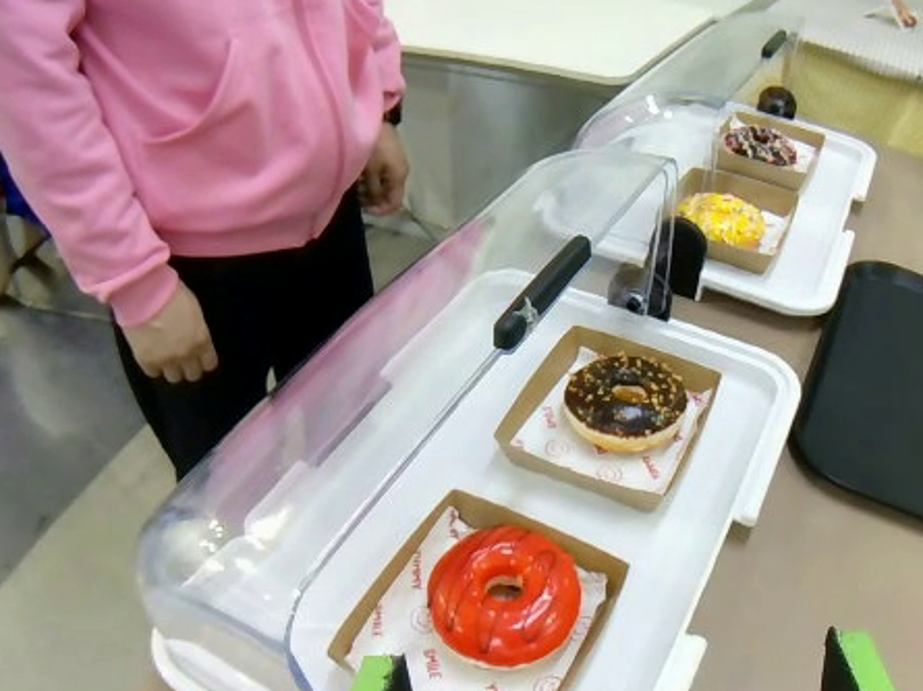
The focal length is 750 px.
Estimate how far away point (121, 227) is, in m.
0.565
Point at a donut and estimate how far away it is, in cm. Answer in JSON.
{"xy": [502, 590], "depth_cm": 45.5}
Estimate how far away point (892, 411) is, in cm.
61.4
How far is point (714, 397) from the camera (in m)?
0.606
